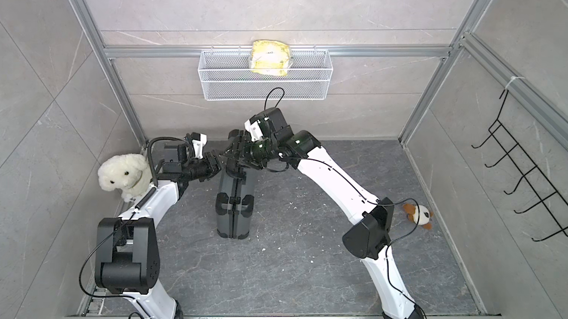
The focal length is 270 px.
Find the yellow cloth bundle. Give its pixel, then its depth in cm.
(269, 57), 87.1 cm
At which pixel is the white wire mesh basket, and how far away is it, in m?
(222, 74), 0.918 m
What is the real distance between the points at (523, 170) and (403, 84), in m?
0.49
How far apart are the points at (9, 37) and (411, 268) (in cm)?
124.4
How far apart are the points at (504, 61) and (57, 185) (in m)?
1.29
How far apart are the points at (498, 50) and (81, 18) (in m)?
1.24
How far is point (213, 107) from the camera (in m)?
1.13
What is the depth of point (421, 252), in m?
0.91
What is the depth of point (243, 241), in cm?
92.9
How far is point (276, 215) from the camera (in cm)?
99.5
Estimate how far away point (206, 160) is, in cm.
80.9
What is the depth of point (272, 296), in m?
0.82
